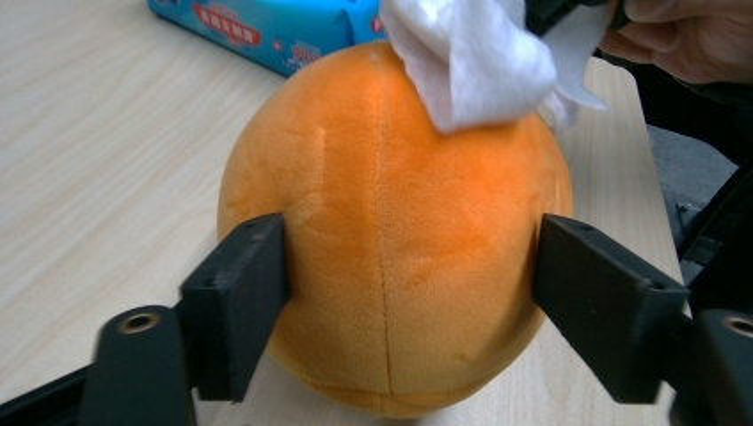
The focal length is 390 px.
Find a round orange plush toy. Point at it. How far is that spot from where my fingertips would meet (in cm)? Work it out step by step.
Where the fingertips would meet: pixel (409, 238), depth: about 11.4 cm
Round orange plush toy: pixel (411, 205), depth: about 8.3 cm
Ahead = object depth - fingertip depth = 8.3 - 11.4 = -3.1 cm
Right of the fingertips: about -0.2 cm
Down from the fingertips: about -0.9 cm
Total distance = sqrt(ahead^2 + right^2 + down^2) = sqrt((-3.1)^2 + (-0.2)^2 + (-0.9)^2) = 3.2 cm
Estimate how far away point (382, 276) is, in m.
0.08
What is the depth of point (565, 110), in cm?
14.8
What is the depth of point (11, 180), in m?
0.19
